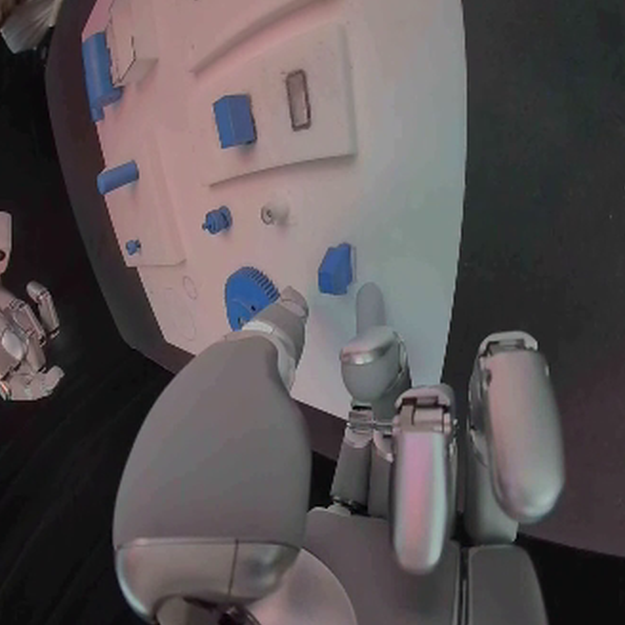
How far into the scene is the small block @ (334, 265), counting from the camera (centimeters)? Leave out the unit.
13.3

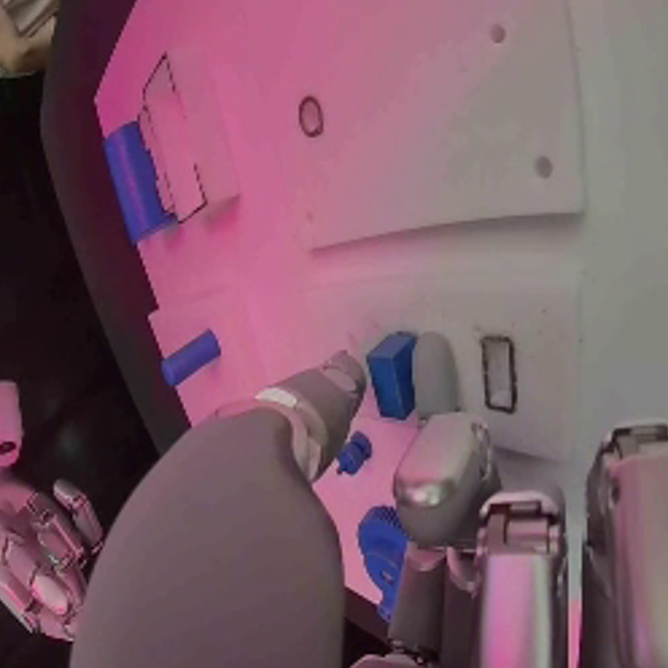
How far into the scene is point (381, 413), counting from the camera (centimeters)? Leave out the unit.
13.5

